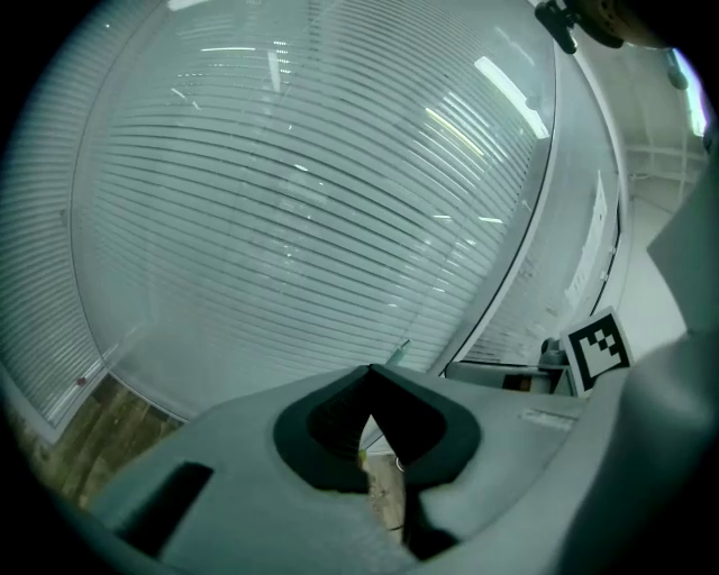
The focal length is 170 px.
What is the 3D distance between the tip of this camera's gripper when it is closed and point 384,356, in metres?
0.314

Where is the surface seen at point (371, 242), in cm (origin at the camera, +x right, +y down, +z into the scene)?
(1.4, -7.1, 28.6)

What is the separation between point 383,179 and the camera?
9.84 inches

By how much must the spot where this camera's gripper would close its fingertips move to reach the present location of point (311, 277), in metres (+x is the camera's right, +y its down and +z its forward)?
(-0.097, -0.063, 0.178)

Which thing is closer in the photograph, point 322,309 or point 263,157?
point 263,157

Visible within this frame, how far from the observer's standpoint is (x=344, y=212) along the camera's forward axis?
25.9 cm

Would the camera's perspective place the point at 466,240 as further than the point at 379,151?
Yes

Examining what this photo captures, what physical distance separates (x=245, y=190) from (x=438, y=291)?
409 mm

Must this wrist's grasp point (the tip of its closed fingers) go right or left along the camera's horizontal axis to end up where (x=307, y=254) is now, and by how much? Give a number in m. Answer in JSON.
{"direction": "left", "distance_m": 0.100}

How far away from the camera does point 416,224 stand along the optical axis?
0.947 feet

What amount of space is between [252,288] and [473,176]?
474 millimetres

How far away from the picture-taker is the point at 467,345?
39.3 cm

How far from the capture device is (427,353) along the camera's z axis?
425 millimetres

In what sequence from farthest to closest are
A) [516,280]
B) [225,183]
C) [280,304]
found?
[516,280] > [280,304] > [225,183]

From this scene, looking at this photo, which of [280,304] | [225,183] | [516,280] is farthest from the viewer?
[516,280]

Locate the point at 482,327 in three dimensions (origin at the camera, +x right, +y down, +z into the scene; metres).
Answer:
(0.307, 0.113, 0.378)

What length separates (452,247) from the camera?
0.321 meters

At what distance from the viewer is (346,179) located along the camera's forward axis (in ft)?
0.786

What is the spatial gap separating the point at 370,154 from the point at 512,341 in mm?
724

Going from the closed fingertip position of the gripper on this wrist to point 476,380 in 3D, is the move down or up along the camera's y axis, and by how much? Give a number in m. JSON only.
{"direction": "down", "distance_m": 0.051}

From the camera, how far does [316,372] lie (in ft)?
1.229

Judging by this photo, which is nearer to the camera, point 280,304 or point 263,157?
point 263,157

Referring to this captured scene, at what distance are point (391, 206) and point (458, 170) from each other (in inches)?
6.28

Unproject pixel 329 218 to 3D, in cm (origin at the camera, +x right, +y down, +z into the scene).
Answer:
(-5.3, -10.4, 25.8)

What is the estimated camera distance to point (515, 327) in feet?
1.489

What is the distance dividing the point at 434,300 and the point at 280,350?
35.6cm

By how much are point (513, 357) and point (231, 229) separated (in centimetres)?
97.2
